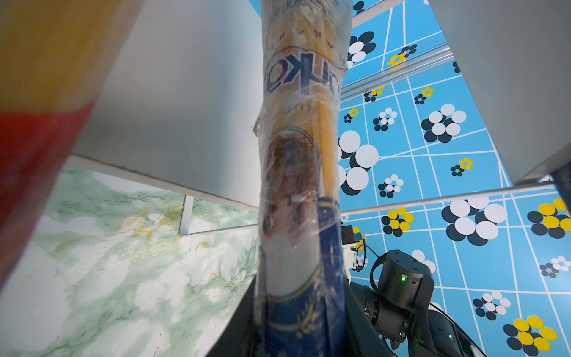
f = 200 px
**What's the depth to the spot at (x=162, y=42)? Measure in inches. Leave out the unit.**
4.2

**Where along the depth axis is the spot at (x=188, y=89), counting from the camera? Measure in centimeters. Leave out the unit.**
11.5

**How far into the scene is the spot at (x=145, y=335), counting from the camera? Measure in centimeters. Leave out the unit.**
20.3

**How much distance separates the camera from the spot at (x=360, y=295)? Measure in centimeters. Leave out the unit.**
33.2

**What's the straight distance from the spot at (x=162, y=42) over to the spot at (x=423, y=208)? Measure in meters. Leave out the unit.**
0.715

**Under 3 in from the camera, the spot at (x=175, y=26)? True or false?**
False

